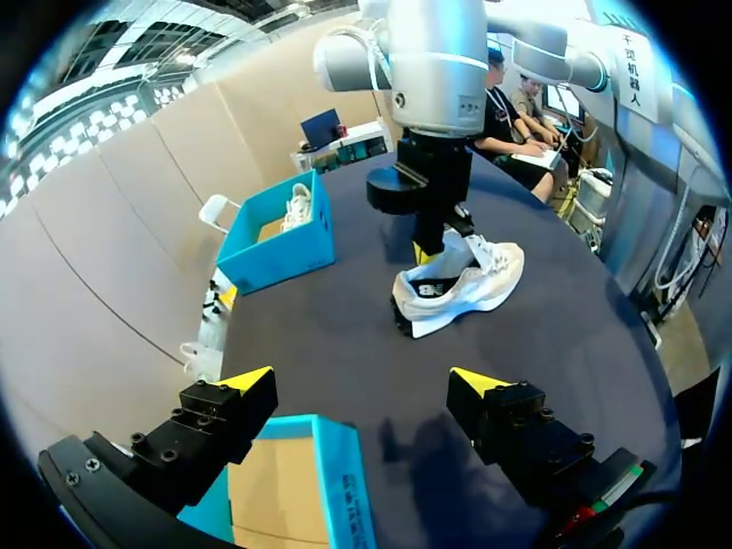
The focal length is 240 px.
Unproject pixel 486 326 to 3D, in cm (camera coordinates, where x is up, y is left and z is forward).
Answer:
(-8.4, -22.5, 39.7)

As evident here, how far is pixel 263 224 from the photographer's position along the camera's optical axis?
89.6 centimetres

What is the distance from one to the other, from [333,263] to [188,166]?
7.754 feet

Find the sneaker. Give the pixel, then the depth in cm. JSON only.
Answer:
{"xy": [463, 292], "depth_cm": 37.1}

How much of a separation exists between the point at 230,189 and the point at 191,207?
1.717ft

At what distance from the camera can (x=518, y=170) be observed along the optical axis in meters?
1.086

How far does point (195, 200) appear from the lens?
200.3cm

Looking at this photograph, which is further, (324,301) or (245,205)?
(245,205)

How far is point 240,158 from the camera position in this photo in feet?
7.413

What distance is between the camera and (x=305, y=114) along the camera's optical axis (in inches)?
79.02

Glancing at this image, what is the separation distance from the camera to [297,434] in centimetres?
31.4

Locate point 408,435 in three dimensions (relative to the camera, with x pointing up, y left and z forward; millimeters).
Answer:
(-242, -71, 318)

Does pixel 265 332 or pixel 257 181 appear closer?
pixel 265 332

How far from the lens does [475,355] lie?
14.59 inches

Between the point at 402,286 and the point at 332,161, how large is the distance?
189.9 cm

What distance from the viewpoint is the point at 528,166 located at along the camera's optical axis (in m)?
1.024

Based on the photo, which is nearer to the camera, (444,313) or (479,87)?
(479,87)

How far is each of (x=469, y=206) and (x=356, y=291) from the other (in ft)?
1.333
